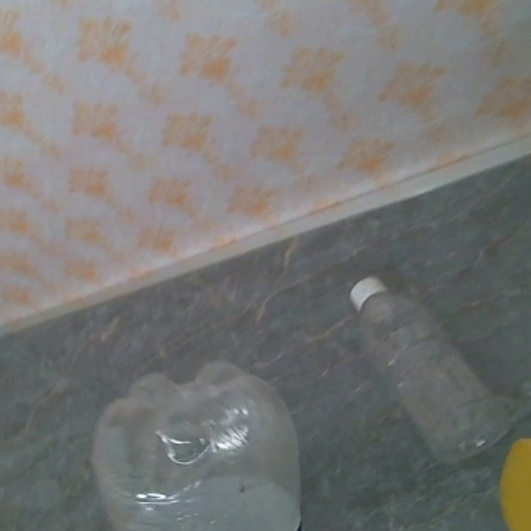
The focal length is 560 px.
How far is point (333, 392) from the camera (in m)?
0.515
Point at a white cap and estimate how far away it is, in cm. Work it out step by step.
Pixel: (367, 287)
Endpoints: (351, 301), (380, 280)
Size in the image = sqrt((380 - 351)^2 + (301 - 280)^2) = 36 px
Actual size ≈ 3.2 cm
Depth = focal length * actual size / size in the image = 560 * 3.2 / 36 = 49.8 cm
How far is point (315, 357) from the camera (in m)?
0.545
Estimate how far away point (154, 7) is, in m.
0.469
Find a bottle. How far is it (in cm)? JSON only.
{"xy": [458, 416], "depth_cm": 38.8}
